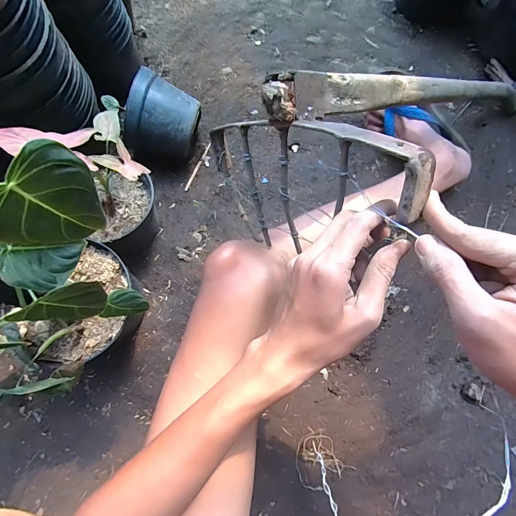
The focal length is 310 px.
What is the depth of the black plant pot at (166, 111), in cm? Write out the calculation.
Edge pixels: (144, 66), (144, 163)
Real size ≈ 17.8 cm
Size in pixels = 163 - 66 = 97 px
Distance = focal length × real size / size in pixels = 310 × 17.8 / 97 = 56.9 cm
